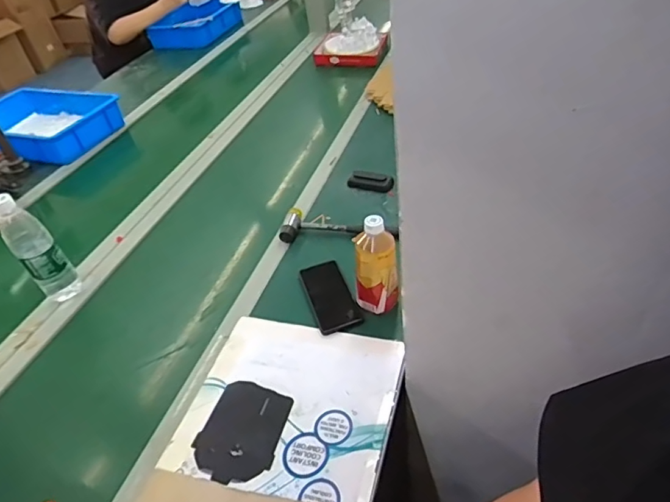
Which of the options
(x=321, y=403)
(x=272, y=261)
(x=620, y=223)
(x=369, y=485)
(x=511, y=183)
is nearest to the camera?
(x=620, y=223)

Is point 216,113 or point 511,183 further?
point 216,113

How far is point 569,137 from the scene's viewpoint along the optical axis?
1.401 ft

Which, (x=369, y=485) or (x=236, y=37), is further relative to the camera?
(x=236, y=37)

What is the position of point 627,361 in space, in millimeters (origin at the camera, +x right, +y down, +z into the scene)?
(368, 140, 577)

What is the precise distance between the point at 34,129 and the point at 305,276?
1148 mm

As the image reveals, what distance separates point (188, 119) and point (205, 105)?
0.118 metres

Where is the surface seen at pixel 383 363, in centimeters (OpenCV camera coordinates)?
(8.0, 18.3, 77.5)

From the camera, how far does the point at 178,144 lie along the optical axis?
227.8cm

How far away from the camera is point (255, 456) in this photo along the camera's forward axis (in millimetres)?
691

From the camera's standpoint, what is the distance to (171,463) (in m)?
0.698

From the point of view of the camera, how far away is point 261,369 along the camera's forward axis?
0.795 meters

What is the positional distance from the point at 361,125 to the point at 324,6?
0.842 meters

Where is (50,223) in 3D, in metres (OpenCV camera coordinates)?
(-0.829, -0.081, 1.478)

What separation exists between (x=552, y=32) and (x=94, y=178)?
4.921 ft

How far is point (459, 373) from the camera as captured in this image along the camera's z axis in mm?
718

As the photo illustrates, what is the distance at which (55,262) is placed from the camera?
3.066ft

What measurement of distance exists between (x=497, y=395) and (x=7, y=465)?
82.4 cm

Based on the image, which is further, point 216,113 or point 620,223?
point 216,113

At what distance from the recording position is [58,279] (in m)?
0.945

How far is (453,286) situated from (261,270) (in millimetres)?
434

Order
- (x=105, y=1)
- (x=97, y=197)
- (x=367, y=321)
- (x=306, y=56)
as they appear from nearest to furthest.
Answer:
(x=367, y=321) → (x=97, y=197) → (x=306, y=56) → (x=105, y=1)

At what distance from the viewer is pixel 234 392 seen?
77.1 cm
